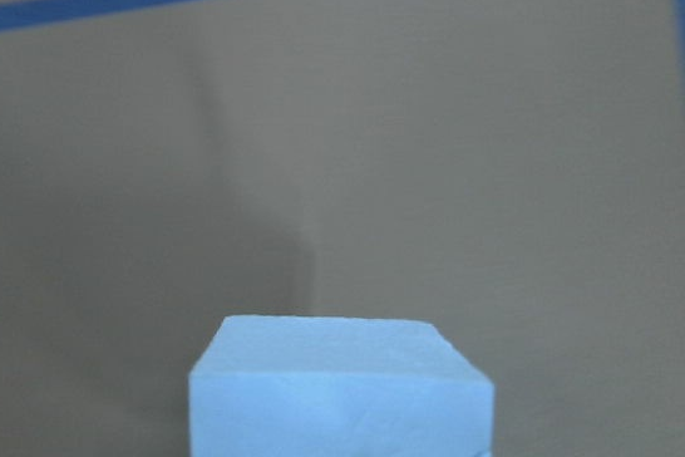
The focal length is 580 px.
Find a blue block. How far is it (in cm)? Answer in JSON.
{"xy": [281, 387], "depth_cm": 11.5}
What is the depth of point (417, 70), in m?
0.221
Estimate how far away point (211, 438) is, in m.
0.116
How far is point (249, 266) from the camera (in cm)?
21.6
